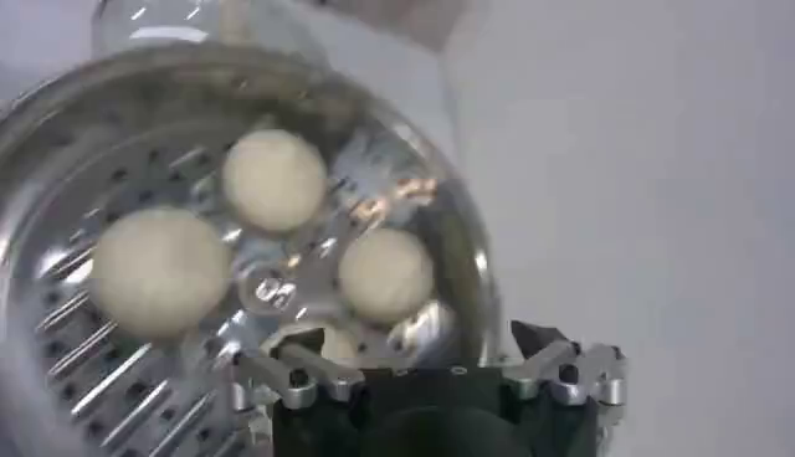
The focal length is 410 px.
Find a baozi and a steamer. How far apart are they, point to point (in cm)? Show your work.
Baozi: at (276, 178), depth ~ 27.1 cm
Steamer: at (50, 137), depth ~ 21.6 cm
Offset in the image plane ~ 10.7 cm
Depth offset = 27.1 - 21.6 = 5.5 cm
Straight-line distance = sqrt(offset in the image plane**2 + depth offset**2) = sqrt(10.7**2 + 5.5**2) = 12.0 cm
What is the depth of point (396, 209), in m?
0.34
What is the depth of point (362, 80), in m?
0.64
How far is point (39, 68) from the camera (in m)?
0.43
